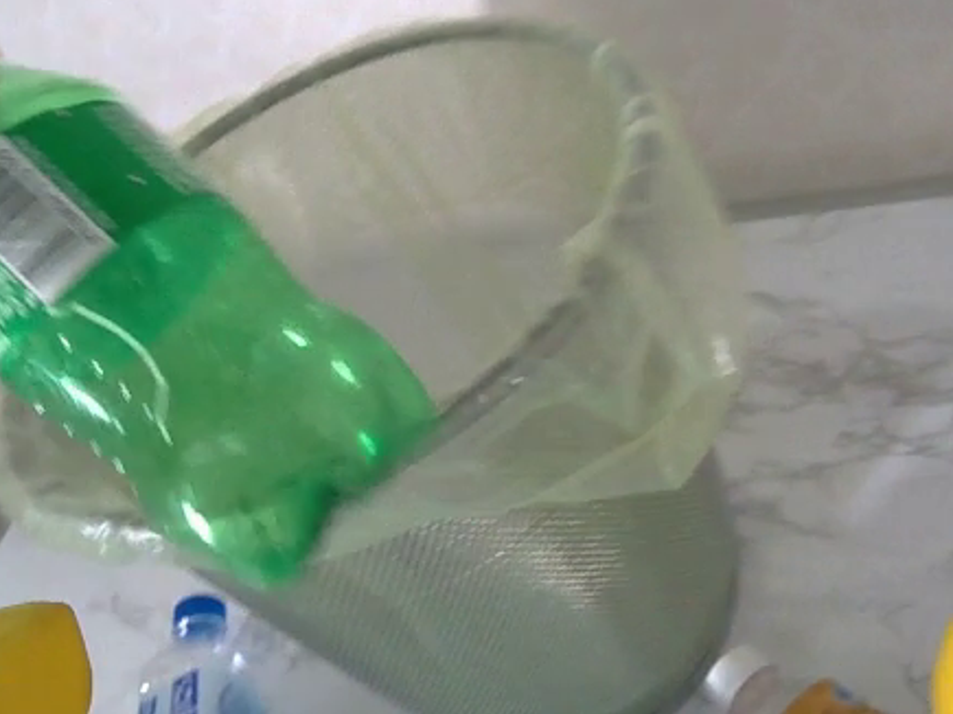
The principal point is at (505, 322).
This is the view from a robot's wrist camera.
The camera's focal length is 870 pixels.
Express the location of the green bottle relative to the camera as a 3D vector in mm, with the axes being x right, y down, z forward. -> (-75, -8, 159)
